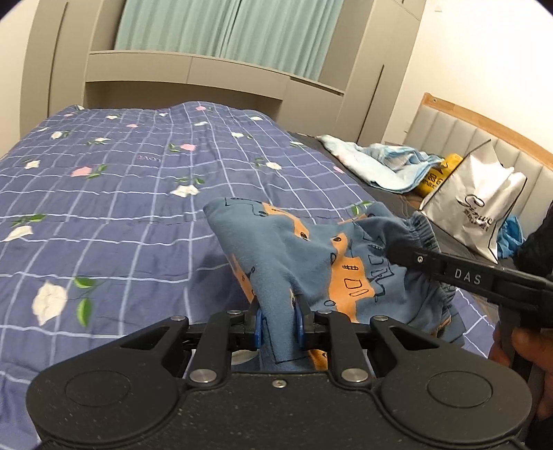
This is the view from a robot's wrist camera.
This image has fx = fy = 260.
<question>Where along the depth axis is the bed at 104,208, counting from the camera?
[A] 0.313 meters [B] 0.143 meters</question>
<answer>A</answer>
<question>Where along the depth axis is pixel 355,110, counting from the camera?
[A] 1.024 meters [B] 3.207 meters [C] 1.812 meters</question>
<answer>C</answer>
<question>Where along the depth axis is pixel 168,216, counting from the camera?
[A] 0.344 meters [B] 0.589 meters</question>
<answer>A</answer>
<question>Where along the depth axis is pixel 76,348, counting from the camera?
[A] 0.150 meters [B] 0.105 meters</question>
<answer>A</answer>
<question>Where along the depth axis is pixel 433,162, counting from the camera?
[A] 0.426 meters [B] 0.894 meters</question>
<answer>B</answer>
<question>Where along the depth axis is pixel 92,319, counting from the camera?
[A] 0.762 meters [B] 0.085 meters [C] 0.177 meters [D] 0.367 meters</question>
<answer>C</answer>
